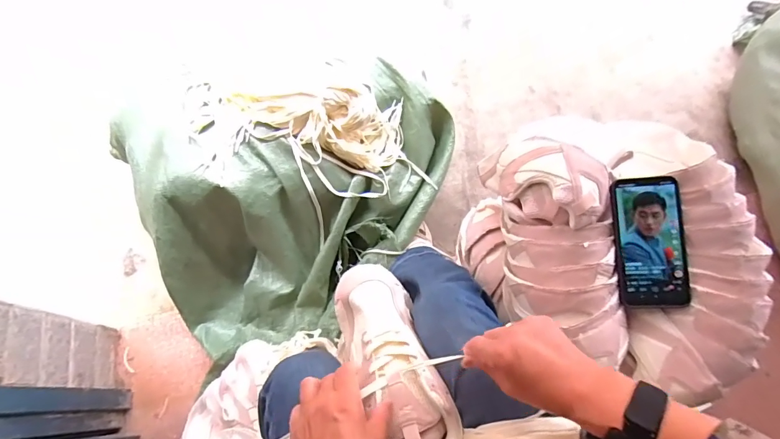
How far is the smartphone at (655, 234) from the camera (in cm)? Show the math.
Opposite edges: (643, 177), (656, 306)
Physical span parallel to the image plane ≈ 16.5 cm
Span in pixels = sqrt((656 - 643)^2 + (306 - 177)^2) = 130 px
Focal length ≈ 400 px
Depth = focal length * physical span / span in pixels = 400 * 16.5 / 130 = 50.8 cm
